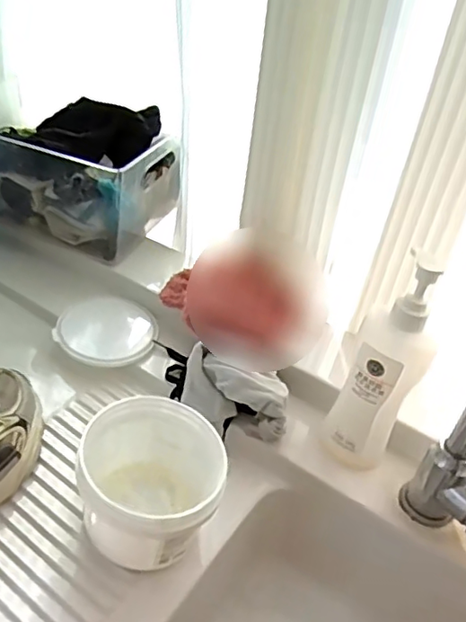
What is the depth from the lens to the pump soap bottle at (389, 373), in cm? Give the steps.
Edges: (436, 262), (338, 460)
True size across the line of sight ≈ 19.7 cm
Size in the image = √((436 − 338)² + (460 − 262)²) = 221 px
Focal length ≈ 570 px
Depth = focal length × true size ÷ size in the image = 570 × 19.7 ÷ 221 = 50.8 cm
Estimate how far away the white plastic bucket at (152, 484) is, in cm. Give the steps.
Edges: (151, 396), (151, 571)
True size across the line of sight ≈ 15.0 cm
Size in the image = 571 − 396 = 175 px
Depth = focal length × true size ÷ size in the image = 570 × 15.0 ÷ 175 = 48.9 cm
